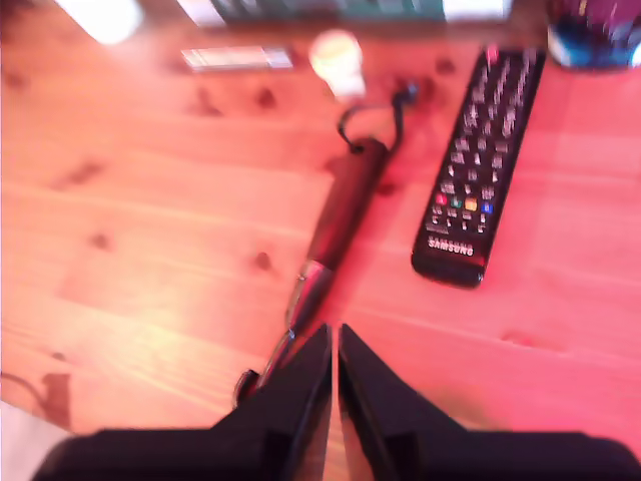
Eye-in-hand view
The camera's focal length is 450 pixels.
Operator: Of the spot at pixel x=33, y=148 and the spot at pixel x=507, y=32, which sits deeper in the scene? Answer in a sentence.
Robot: That's the spot at pixel x=33, y=148.
Operator: Where along the depth axis is the spot at pixel x=197, y=262, counting from the camera, in m? A rough figure will do. Answer in a sentence.
Robot: Its depth is about 0.36 m.
Operator: Which of the spot at pixel x=514, y=379 and the spot at pixel x=535, y=100 is at the greater distance from the camera? Answer in a sentence.
Robot: The spot at pixel x=535, y=100 is deeper.
Operator: How far into the scene is the spot at pixel x=294, y=197, counting from the camera, in m? A rough figure will do. Tell me briefly.
Robot: Maybe 0.35 m.
Operator: What is the distance between the spot at pixel x=294, y=197 and the spot at pixel x=33, y=148, measured point to point, in m? A rough figure will do. Answer in a sentence.
Robot: It comes to 0.33 m.
Operator: Give me the direct distance from the spot at pixel x=514, y=379 to the spot at pixel x=215, y=140. Give it in m. A rough figure will do. Tell me briefly.
Robot: About 0.30 m, straight-line.
Operator: Need depth of the spot at pixel x=215, y=140 from the camera. Give it in m. A rough figure will do. Tell me briefly.
Robot: 0.41 m, roughly.
Operator: The spot at pixel x=535, y=100 from the spot at pixel x=507, y=32, distance, in m? A rough figure will do. Answer in a sentence.
Robot: It's about 0.07 m.
